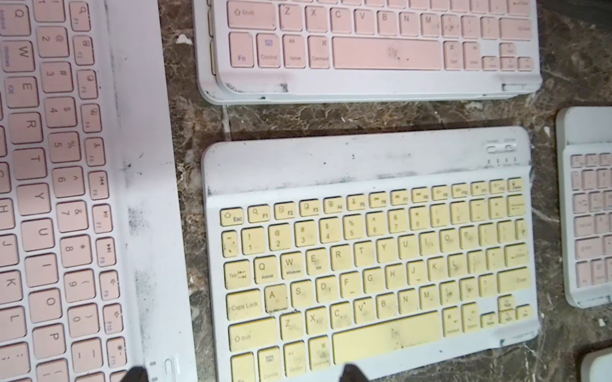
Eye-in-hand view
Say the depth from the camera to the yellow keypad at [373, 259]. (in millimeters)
I'd estimate 248 mm.
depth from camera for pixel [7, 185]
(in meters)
Estimated at 0.150 m.
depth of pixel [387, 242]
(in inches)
Roughly 9.9 in.
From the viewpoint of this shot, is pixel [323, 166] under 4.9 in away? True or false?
False
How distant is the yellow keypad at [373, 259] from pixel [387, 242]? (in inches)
That's roughly 0.6 in.
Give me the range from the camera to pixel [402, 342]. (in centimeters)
Maybe 25.8 cm.
